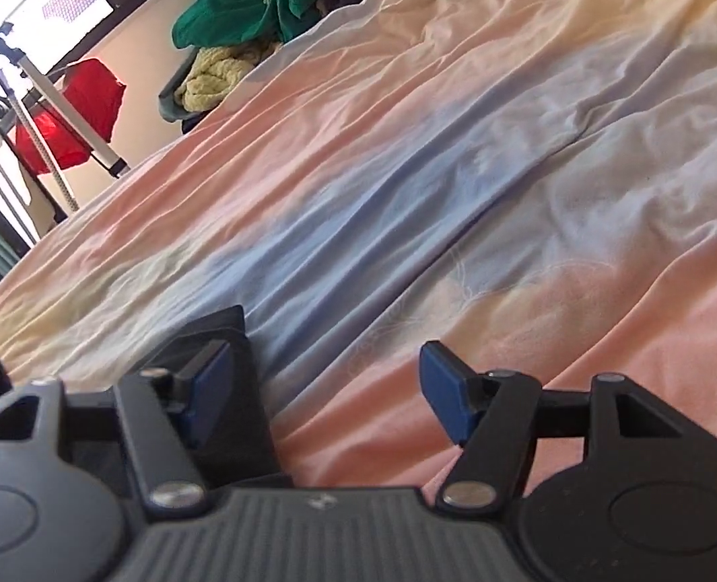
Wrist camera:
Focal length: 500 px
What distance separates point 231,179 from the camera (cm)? 53.3 centimeters
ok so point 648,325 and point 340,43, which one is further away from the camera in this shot point 340,43
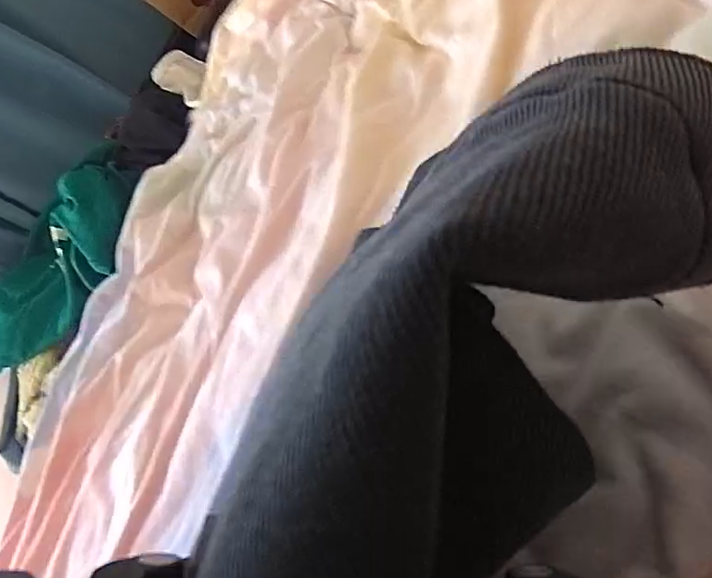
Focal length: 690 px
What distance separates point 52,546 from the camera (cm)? 50.4 centimeters
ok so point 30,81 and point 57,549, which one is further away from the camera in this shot point 30,81
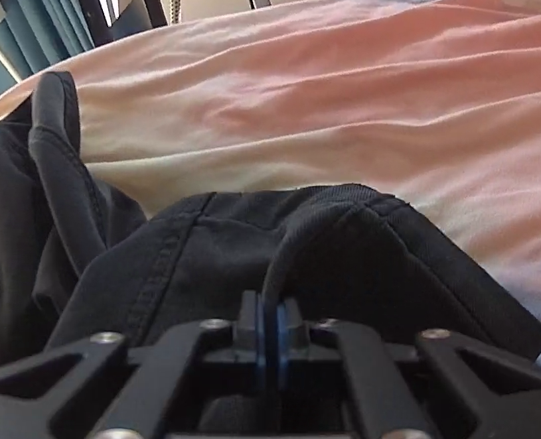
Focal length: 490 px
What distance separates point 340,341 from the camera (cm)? 8.8 centimeters
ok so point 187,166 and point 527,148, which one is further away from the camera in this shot point 187,166
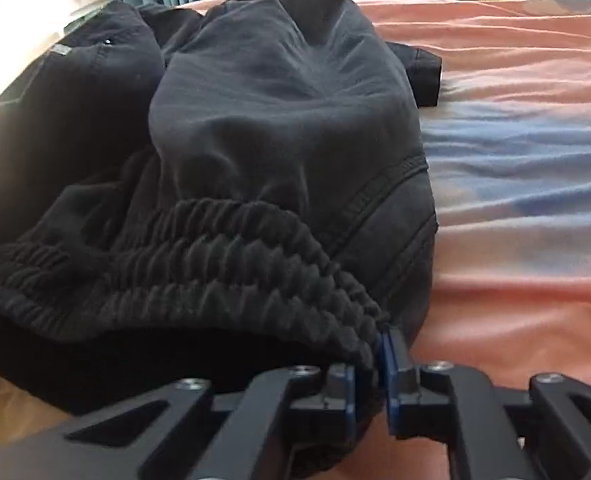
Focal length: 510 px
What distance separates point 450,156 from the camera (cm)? 37.0 centimeters
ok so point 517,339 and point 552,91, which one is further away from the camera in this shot point 552,91
